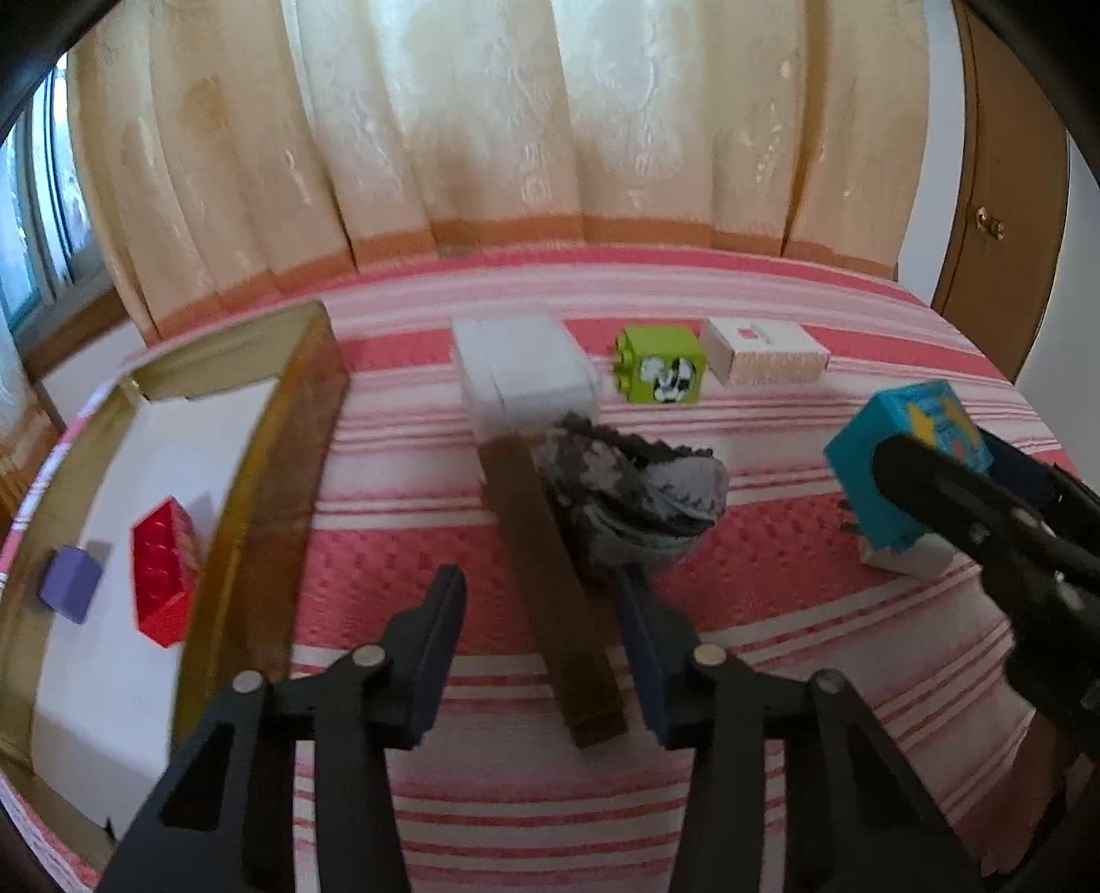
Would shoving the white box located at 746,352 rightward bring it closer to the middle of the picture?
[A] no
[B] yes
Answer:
[A]
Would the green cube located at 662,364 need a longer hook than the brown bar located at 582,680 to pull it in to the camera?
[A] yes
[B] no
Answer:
[A]
